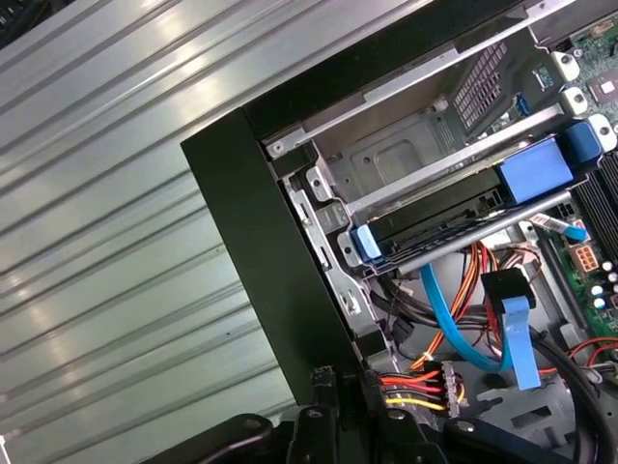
How long would a straight line from the disk at 434,219 to the spot at 229,378 be? In cm, please. A rough figure will do. -> A straight line from the disk at 434,219 to the spot at 229,378 would be 27 centimetres long.
What's the distance from my viewpoint to the spot at 194,35? In cm, please. A rough figure will do. -> The distance from the camera to the spot at 194,35 is 36 centimetres.
How far would I have to move to get from the spot at 585,340 to the spot at 341,36 in a straight line? In cm, please. A rough figure will do. -> The segment joining the spot at 585,340 and the spot at 341,36 has a length of 32 centimetres.
